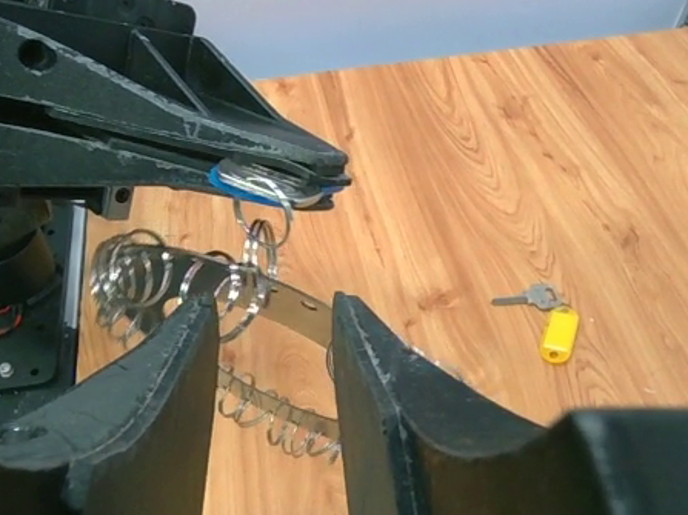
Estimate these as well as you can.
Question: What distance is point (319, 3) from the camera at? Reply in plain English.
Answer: From where the picture was taken, point (319, 3) is about 72.0 cm away.

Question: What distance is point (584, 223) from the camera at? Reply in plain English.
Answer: From where the picture was taken, point (584, 223) is about 59.3 cm away.

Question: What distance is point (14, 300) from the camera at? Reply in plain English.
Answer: From where the picture was taken, point (14, 300) is about 49.8 cm away.

